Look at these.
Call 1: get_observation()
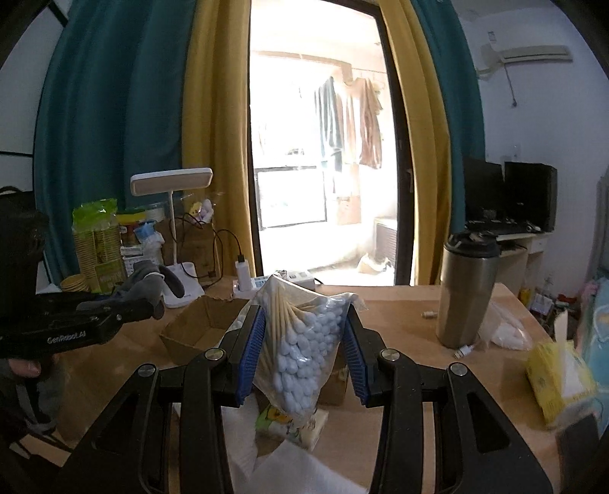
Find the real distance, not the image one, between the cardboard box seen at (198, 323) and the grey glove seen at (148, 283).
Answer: 18.7 cm.
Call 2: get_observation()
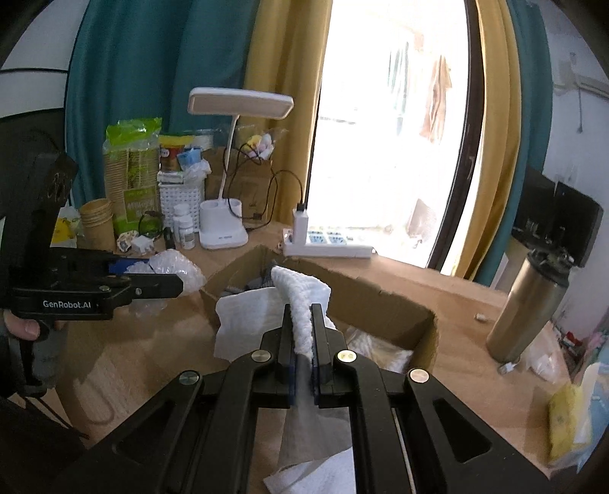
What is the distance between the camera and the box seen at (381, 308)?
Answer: 27.0 cm.
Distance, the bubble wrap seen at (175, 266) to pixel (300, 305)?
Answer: 11.9 cm.
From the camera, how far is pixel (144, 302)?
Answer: 15.1 cm.
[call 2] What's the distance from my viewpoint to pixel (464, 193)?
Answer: 96.2 cm.
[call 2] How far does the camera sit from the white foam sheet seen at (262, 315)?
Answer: 13.7 cm.
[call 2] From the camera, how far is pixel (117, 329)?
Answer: 23.0 cm.
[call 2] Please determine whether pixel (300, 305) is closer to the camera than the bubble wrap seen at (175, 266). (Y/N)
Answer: Y.
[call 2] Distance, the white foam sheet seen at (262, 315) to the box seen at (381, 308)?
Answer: 18.2 cm.
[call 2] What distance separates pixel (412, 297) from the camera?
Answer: 36.7 cm.
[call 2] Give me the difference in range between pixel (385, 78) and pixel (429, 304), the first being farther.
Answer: 83.2 cm.
